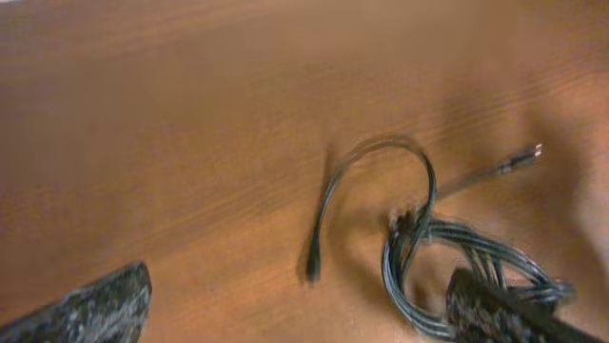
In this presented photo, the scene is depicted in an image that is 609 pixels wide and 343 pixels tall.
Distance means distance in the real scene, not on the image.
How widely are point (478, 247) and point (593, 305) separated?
0.12 metres

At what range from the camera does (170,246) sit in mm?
306

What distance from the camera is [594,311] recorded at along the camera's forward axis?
30.7 centimetres

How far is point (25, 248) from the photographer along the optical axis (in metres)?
0.30

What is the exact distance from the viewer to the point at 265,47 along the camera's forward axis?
0.41m

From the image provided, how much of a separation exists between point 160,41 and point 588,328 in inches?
22.94

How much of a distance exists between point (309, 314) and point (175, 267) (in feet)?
0.45

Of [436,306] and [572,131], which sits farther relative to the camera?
[572,131]

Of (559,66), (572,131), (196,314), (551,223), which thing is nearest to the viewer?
(196,314)

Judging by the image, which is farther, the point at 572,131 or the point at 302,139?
the point at 572,131

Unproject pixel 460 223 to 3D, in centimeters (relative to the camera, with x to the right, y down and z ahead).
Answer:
(16.7, 5.6, 33.3)

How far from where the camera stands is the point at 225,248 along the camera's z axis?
1.011 ft

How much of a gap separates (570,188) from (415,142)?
189mm

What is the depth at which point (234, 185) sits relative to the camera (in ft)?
1.10

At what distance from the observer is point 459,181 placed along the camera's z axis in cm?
35.4

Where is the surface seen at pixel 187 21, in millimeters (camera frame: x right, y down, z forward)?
(-163, -208, 425)

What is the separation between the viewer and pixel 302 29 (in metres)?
0.43
